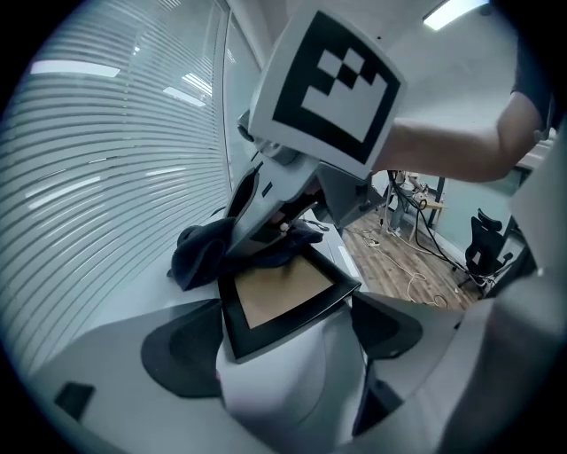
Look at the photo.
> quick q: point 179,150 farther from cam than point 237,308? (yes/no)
yes
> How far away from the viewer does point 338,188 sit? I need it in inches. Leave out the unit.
3.2
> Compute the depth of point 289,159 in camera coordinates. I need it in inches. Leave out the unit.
3.2
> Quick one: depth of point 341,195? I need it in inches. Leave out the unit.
3.4
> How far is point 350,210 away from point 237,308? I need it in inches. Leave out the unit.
4.2
